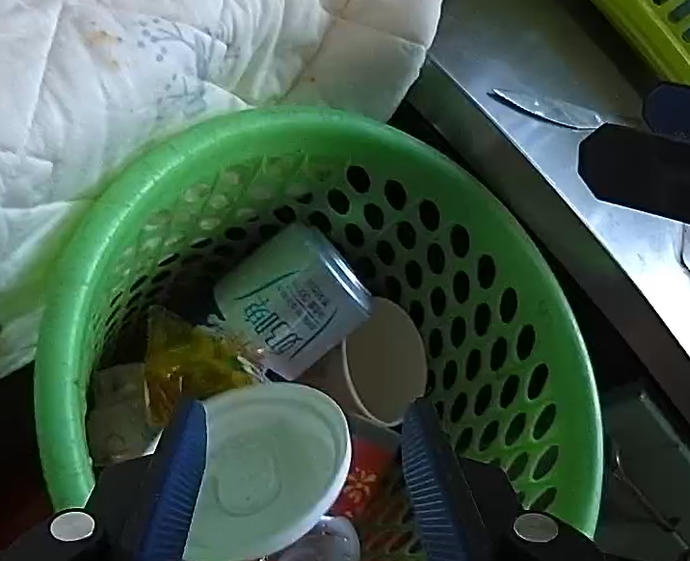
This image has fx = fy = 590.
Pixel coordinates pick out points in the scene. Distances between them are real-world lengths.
Query: What's the as-the-crow-flies distance from point column 241, row 240 to point column 374, row 492? Answer in a sentence.
Result: It comes to 0.165 m.
Query: which of point column 241, row 240 and point column 85, row 492 does the camera see from farther away
Answer in a sentence.
Result: I think point column 241, row 240.
Query: Give the depth of point column 476, row 376 relative to the camera. Answer in a sentence.
Result: The depth is 0.354 m.
